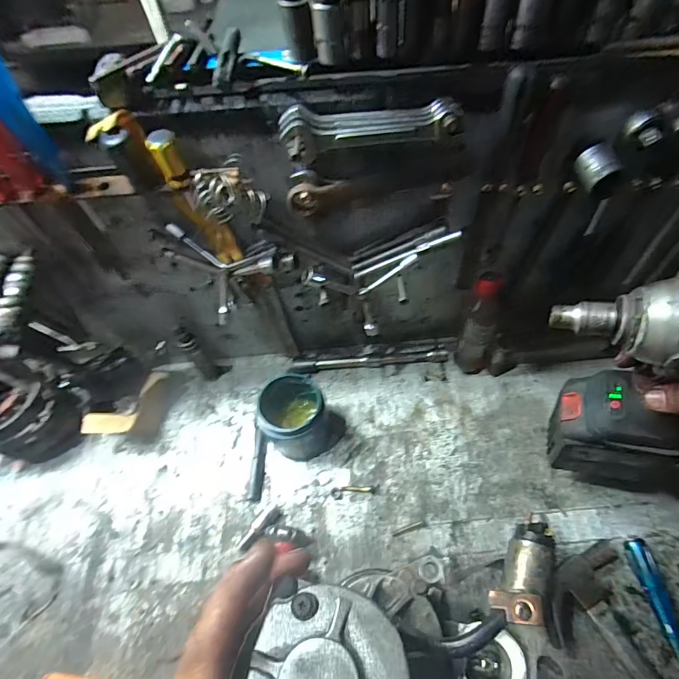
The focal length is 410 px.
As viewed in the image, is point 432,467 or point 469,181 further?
point 432,467

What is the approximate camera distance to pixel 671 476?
1.667 feet

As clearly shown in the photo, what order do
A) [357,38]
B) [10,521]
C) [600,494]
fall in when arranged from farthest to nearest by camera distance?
[10,521] → [600,494] → [357,38]

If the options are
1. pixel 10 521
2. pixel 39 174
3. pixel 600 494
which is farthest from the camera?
pixel 10 521

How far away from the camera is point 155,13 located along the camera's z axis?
0.366 m

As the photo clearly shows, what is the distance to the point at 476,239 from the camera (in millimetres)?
484

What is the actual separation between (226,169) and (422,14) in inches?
8.09

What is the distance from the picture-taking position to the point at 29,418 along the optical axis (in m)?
0.586

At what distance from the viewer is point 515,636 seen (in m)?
0.273

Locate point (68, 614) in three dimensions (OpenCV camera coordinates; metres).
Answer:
(-0.336, 0.349, 0.508)

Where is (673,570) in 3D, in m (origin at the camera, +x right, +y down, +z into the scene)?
(0.419, 0.291, 0.450)

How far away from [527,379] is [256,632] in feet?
1.893

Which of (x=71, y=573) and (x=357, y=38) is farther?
(x=71, y=573)

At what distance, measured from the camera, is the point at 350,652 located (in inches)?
6.63

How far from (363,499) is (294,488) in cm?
10.0

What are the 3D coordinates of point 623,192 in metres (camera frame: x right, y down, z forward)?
(0.316, -0.159, 0.442)

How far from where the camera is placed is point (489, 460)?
1.832ft

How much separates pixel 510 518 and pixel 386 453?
0.624 feet

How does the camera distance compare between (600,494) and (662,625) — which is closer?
(662,625)

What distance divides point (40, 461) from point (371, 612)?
0.642 m

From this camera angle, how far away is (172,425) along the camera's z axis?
65.5 cm

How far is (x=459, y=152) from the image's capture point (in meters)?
0.411

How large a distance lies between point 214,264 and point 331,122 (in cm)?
19.8
